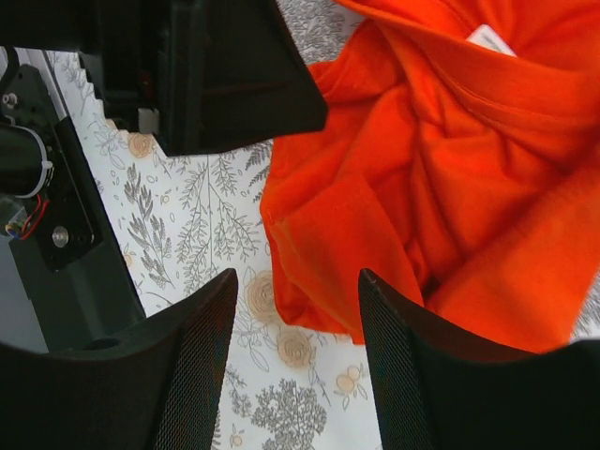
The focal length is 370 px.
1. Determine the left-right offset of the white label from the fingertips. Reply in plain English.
Lining my fingers up with the white label takes a sideways move of 8.6 centimetres to the right.
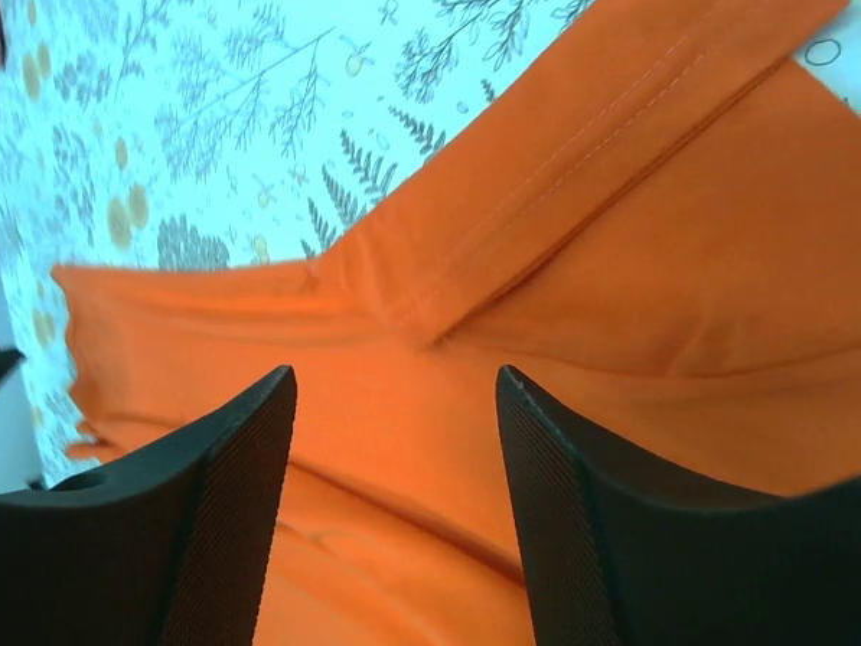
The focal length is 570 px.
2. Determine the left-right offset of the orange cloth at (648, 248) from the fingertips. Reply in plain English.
Lining my fingers up with the orange cloth at (648, 248) takes a sideways move of 7.1 centimetres to the right.
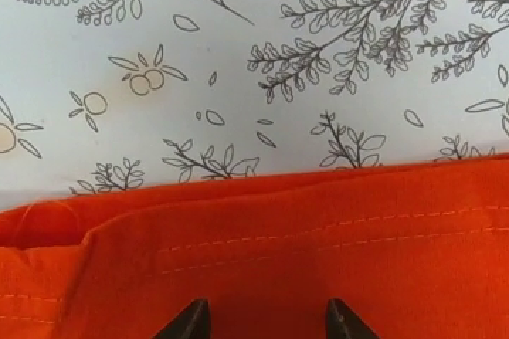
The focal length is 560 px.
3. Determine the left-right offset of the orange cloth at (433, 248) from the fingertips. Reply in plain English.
Lining my fingers up with the orange cloth takes a sideways move of 4.4 centimetres to the right.
